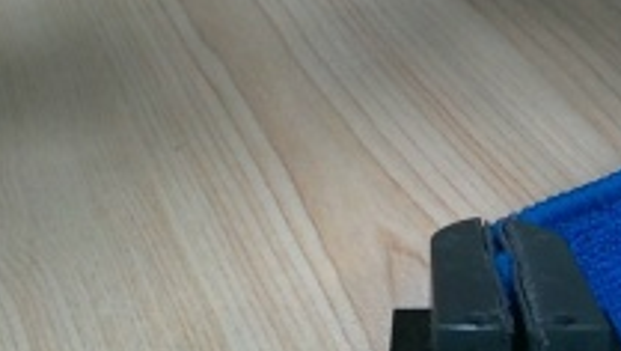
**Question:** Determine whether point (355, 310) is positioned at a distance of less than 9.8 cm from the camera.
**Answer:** No

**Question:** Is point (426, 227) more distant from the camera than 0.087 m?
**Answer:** Yes

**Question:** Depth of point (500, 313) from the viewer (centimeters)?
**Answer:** 7.4

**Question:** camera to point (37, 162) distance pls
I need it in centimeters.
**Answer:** 17.7

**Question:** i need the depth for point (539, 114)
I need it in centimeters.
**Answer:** 15.1

